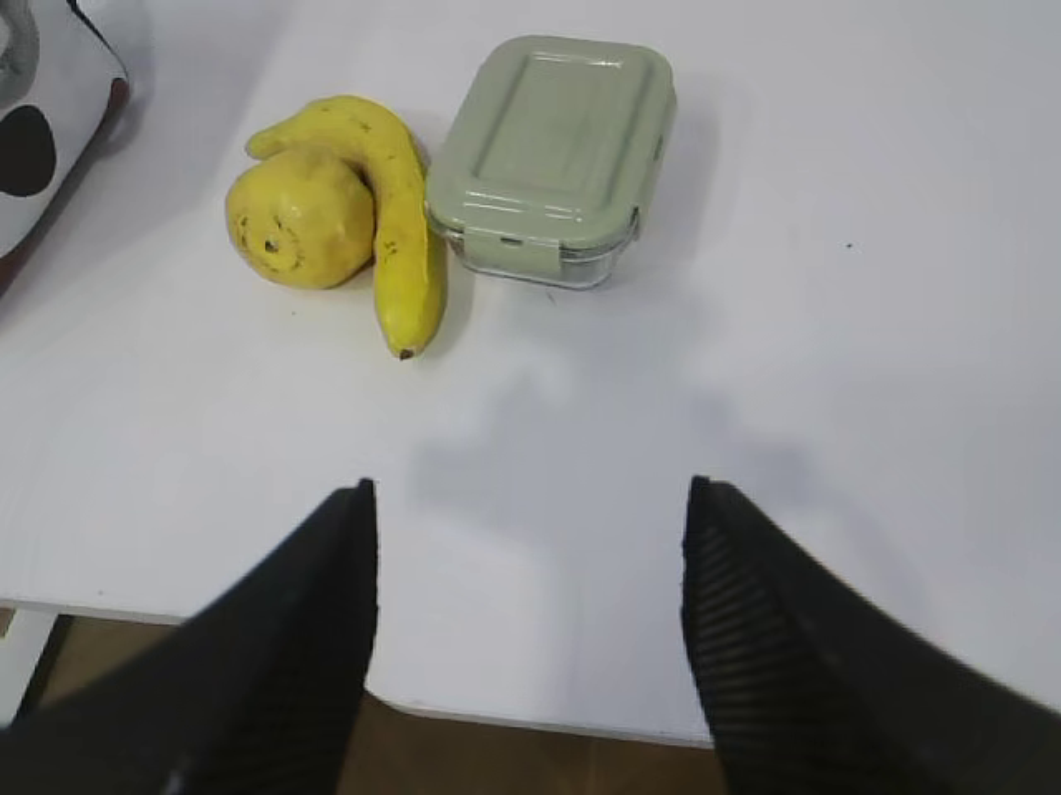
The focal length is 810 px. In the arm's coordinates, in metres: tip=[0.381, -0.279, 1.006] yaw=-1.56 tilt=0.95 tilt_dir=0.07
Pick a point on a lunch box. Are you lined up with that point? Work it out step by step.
Lunch box: pixel (556, 153)
Going straight down, the gripper lands at: (563, 718)
Error right in the image ≈ 0.006 m
Error up in the image ≈ 0.241 m
Image right, in the arm's axes = (cos(yaw), sin(yaw)) = (cos(-1.56), sin(-1.56)) = (0.011, -1.000)
Image up, in the arm's axes = (-sin(yaw), cos(yaw)) = (1.000, 0.011)
Move = error right × image right + error up × image up = 0.006 × (0.011, -1.000) + 0.241 × (1.000, 0.011) = (0.241, -0.003) m
New position = tip + move = (0.381, -0.279) + (0.241, -0.003) = (0.622, -0.282) m
Length of the move = √(0.241² + (-0.003)²) = 0.241 m
Lined up (within 0.02 m)? 0.241 ≥ 0.02, so no
